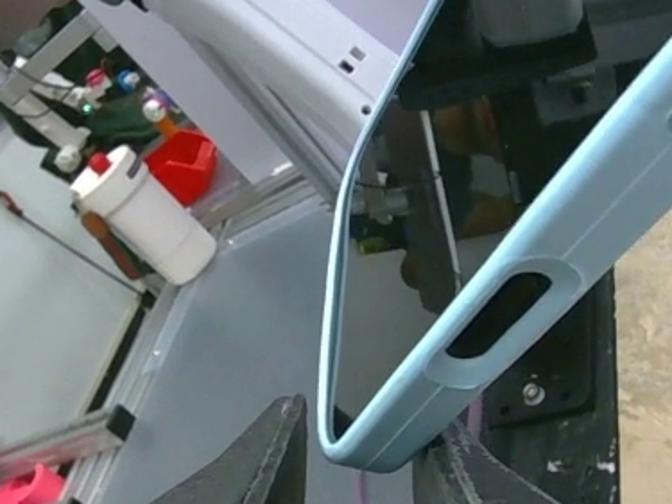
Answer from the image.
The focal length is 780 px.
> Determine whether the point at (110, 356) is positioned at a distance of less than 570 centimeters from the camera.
Yes.
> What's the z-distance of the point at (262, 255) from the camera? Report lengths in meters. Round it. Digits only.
0.87
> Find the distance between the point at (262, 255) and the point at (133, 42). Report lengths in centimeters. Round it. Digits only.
37
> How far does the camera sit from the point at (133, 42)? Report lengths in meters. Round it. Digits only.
1.04
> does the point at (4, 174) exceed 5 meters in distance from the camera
No.
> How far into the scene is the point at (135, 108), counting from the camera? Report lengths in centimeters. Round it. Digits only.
153
